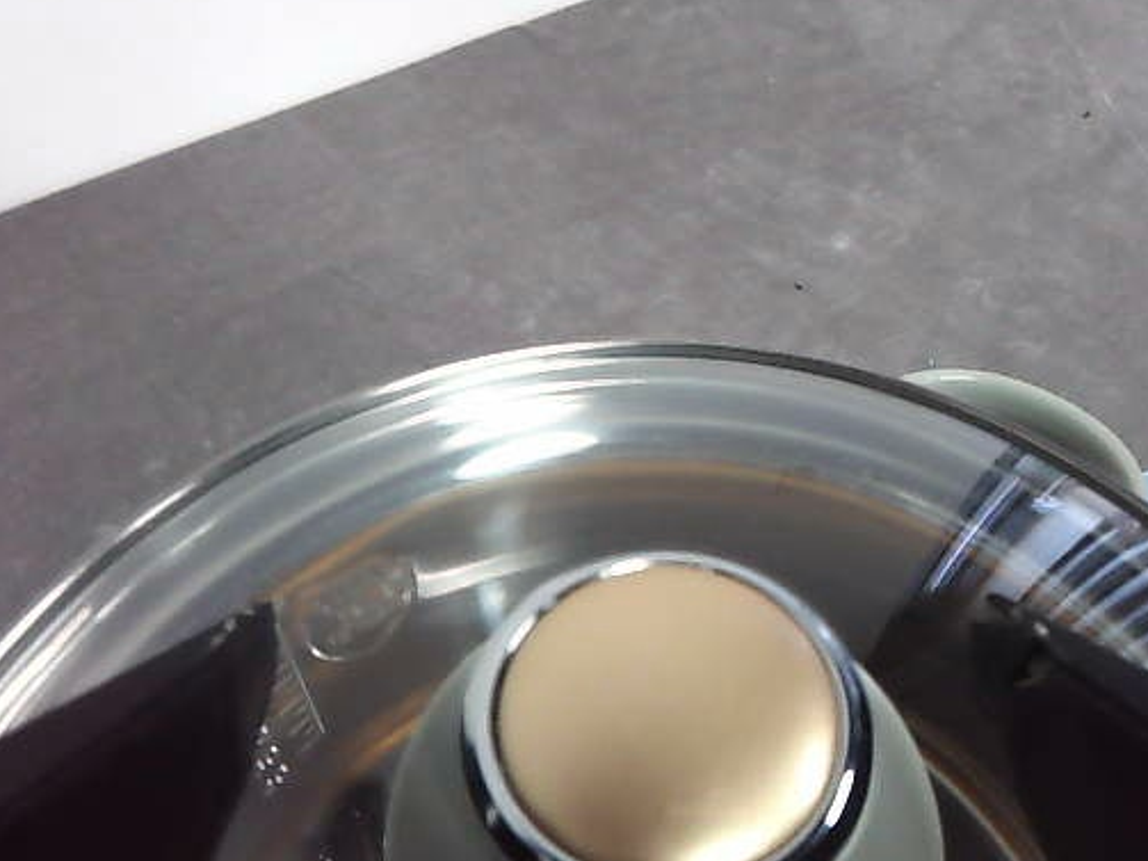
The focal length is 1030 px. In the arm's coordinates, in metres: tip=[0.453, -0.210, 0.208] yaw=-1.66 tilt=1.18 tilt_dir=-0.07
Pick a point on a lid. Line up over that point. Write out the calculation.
Lid: pixel (984, 576)
Going straight down, the gripper lands at: (627, 633)
Gap right in the image ≈ 0.074 m
Gap up in the image ≈ 0.062 m
Image right, in the arm's axes = (cos(yaw), sin(yaw)) = (cos(-1.66), sin(-1.66)) = (-0.089, -0.996)
Image up, in the arm's axes = (-sin(yaw), cos(yaw)) = (0.996, -0.089)
Move = gap right × image right + gap up × image up = 0.074 × (-0.089, -0.996) + 0.062 × (0.996, -0.089) = (0.055, -0.079) m
Target = tip + move = (0.453, -0.210) + (0.055, -0.079) = (0.508, -0.289) m
Distance to move = √(0.055² + (-0.079)²) = 0.096 m
Lined up to begin with (within 0.02 m)? 0.096 ≥ 0.02, so no
